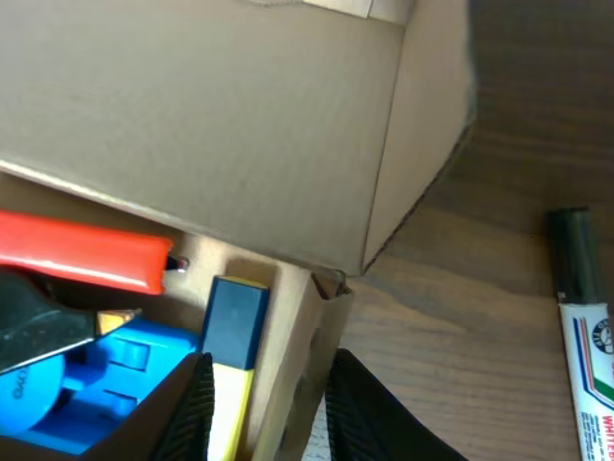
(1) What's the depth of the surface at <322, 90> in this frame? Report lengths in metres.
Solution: Around 0.132 metres.
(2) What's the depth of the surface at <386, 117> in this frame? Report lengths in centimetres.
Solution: It's about 12.9 centimetres away.
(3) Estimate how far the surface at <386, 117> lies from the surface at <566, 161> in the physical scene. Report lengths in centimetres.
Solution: roughly 10.6 centimetres
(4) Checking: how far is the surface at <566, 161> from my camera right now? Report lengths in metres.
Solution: 0.189 metres or so.
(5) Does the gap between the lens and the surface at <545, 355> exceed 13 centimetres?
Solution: yes
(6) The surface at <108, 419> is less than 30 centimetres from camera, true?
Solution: yes
